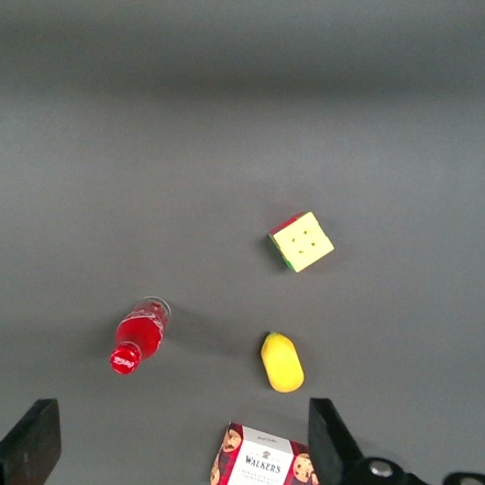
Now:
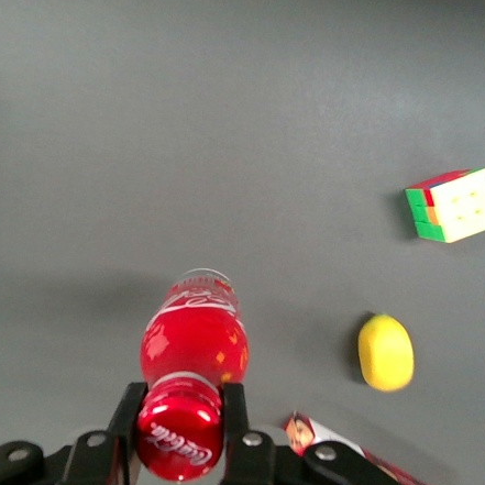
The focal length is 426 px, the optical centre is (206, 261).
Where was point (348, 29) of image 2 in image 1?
[193, 128]
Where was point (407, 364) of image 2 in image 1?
[297, 370]
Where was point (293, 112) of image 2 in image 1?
[168, 197]
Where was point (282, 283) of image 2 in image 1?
[192, 324]
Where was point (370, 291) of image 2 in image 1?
[262, 316]
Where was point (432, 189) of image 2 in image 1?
[275, 235]
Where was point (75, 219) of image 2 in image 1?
[27, 309]
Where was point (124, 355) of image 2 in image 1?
[86, 404]
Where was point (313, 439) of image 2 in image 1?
[242, 441]
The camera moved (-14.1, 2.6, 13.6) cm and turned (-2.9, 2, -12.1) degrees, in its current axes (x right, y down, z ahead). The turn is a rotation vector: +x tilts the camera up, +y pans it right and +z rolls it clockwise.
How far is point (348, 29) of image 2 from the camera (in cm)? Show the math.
In image 1: (193, 128)
Lens distortion: small
Without the rotation = (193, 128) rotated by (2.9, -2, 12.1) degrees = (209, 103)
Parallax in x = 209 - 348 = -139 px
Pixels from centre = 209 - 206 = 3 px
Depth = (focal length * move right - pixels from centre * move ahead) / parallax = (426 * (-14.1) - 3 * 13.6) / (-139) = (-6006.6 - 40.8) / (-139) = -6047.4 / (-139) = 43.5 cm
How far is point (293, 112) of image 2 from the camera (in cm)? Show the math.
In image 1: (168, 197)
Lens distortion: small
Without the rotation = (168, 197) rotated by (2.9, -2, 12.1) degrees = (169, 166)
Parallax in x = 169 - 293 = -124 px
Pixels from centre = 169 - 206 = -37 px
Depth = (focal length * move right - pixels from centre * move ahead) / parallax = (426 * (-14.1) - (-37) * 13.6) / (-124) = (-6006.6 - (-503.2)) / (-124) = -5503.4 / (-124) = 44.4 cm
